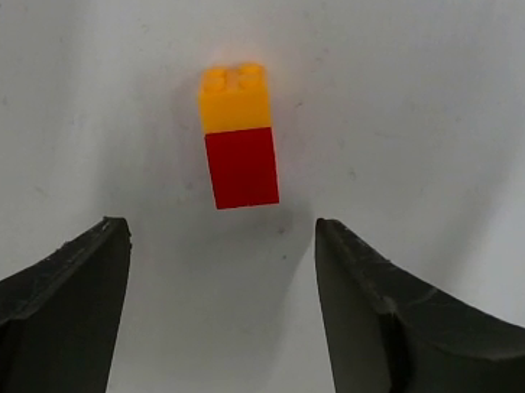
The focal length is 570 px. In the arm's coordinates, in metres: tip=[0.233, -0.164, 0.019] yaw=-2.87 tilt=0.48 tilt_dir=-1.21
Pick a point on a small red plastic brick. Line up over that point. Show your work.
Small red plastic brick: at (240, 155)
Going straight down, the gripper lands at: (220, 214)
Gap right in the image ≈ 0.006 m
Gap up in the image ≈ 0.024 m
Image right, in the arm's axes = (cos(yaw), sin(yaw)) = (cos(-2.87), sin(-2.87)) = (-0.963, -0.268)
Image up, in the arm's axes = (-sin(yaw), cos(yaw)) = (0.268, -0.963)
Move = gap right × image right + gap up × image up = 0.006 × (-0.963, -0.268) + 0.024 × (0.268, -0.963) = (0.001, -0.025) m
New position = tip + move = (0.233, -0.164) + (0.001, -0.025) = (0.234, -0.189) m
Distance to move = √(0.001² + (-0.025)²) = 0.025 m
Lined up already (within 0.02 m)? 0.025 ≥ 0.02, so no
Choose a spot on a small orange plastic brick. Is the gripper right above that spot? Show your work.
Small orange plastic brick: at (233, 93)
Going straight down, the gripper lands at: (220, 214)
Gap right in the image ≈ 0.005 m
Gap up in the image ≈ 0.039 m
Image right, in the arm's axes = (cos(yaw), sin(yaw)) = (cos(-2.87), sin(-2.87)) = (-0.963, -0.268)
Image up, in the arm's axes = (-sin(yaw), cos(yaw)) = (0.268, -0.963)
Move = gap right × image right + gap up × image up = 0.005 × (-0.963, -0.268) + 0.039 × (0.268, -0.963) = (0.006, -0.039) m
New position = tip + move = (0.233, -0.164) + (0.006, -0.039) = (0.239, -0.203) m
Distance to move = √(0.006² + (-0.039)²) = 0.039 m
Lined up (within 0.02 m)? 0.039 ≥ 0.02, so no
